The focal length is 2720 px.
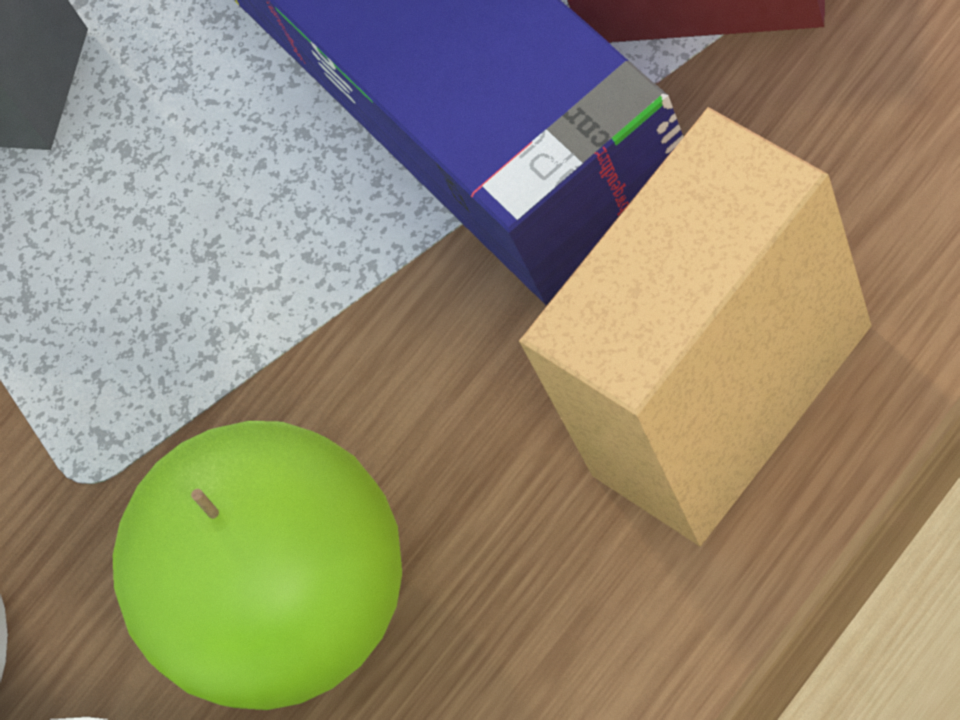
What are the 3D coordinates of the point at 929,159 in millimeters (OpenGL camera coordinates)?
(104, 46, -630)

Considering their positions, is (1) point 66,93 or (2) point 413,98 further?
(1) point 66,93

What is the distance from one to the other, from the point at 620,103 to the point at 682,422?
0.291ft

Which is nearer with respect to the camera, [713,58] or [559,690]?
[559,690]

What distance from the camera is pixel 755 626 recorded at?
59.0 cm

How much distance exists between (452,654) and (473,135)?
11.8 centimetres

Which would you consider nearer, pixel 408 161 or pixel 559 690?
pixel 559 690

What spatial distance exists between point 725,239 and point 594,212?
0.247ft

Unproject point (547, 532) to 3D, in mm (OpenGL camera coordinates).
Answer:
(15, -39, -612)

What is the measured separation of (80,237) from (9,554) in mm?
85

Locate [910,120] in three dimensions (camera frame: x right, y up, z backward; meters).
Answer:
(0.101, 0.056, -0.635)

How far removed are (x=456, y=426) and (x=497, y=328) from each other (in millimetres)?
26

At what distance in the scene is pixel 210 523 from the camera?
0.568 meters

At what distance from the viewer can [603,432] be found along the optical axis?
0.572 metres

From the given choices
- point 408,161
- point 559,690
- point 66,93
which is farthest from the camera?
point 66,93

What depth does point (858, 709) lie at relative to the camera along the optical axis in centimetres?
121.4

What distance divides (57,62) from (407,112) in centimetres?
11.4

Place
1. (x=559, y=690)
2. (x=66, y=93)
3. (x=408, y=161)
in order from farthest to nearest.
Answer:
(x=66, y=93) > (x=408, y=161) > (x=559, y=690)

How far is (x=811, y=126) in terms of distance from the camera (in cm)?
64.1

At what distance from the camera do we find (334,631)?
57.2cm

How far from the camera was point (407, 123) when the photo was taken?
62.5 cm

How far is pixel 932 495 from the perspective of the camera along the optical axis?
61.4 centimetres

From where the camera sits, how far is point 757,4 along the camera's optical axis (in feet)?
2.117
